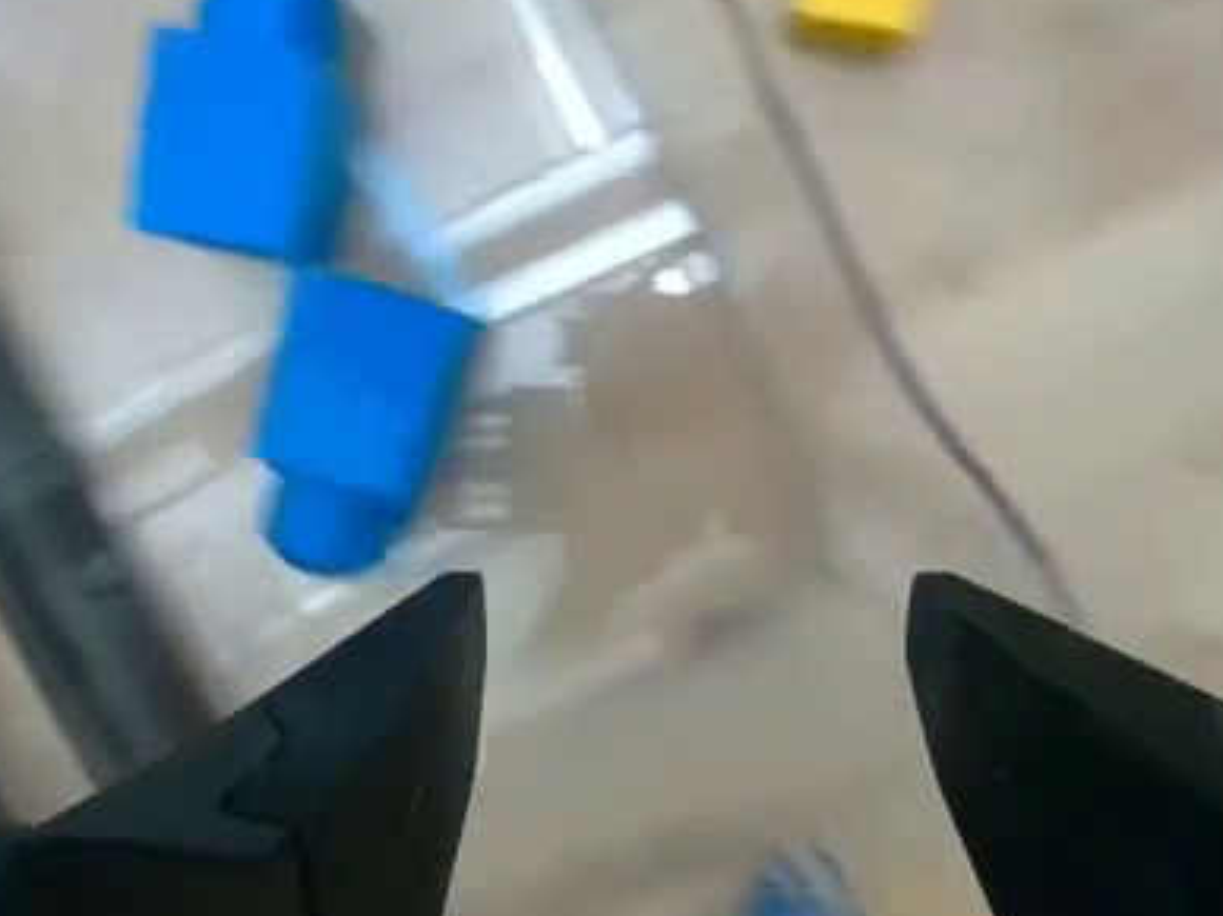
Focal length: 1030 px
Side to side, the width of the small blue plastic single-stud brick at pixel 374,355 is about 35 mm.
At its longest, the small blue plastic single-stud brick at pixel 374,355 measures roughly 58 mm.
